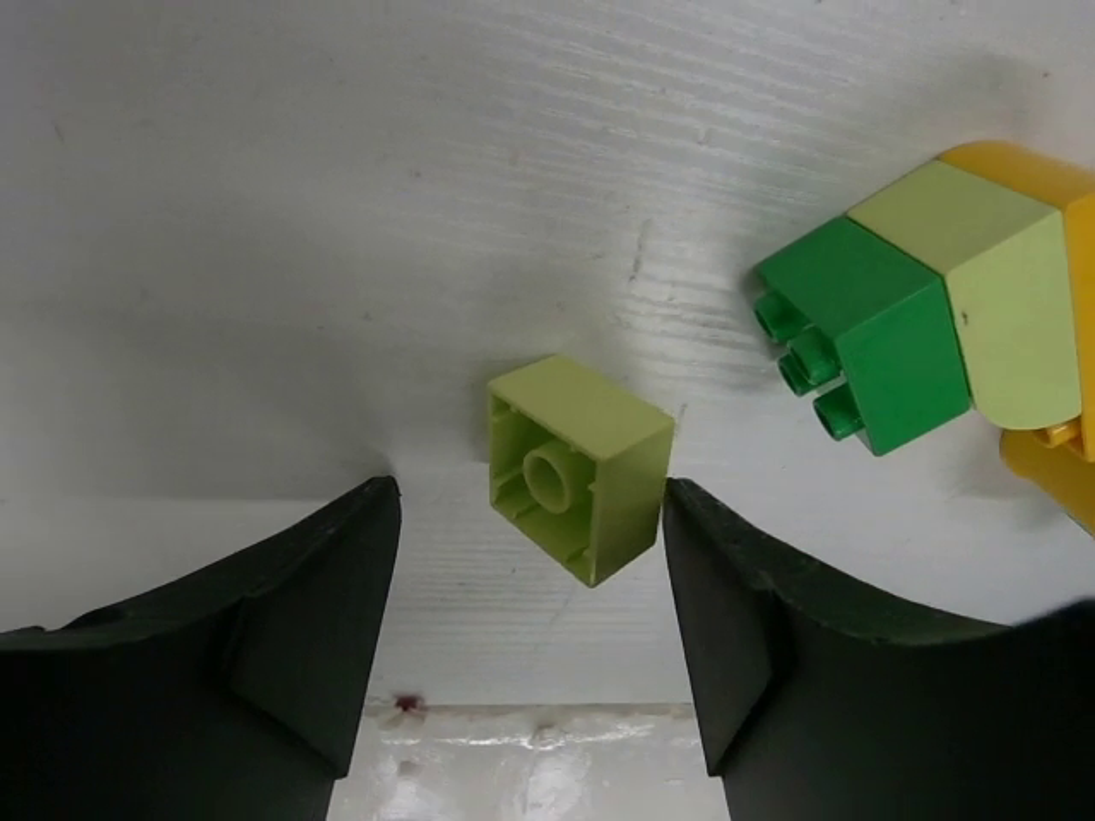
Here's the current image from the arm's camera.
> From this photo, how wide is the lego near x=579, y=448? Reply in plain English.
The width across the lego near x=579, y=448 works out to 3.8 cm.
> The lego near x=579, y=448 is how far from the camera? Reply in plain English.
The distance from the camera to the lego near x=579, y=448 is 11.5 cm.
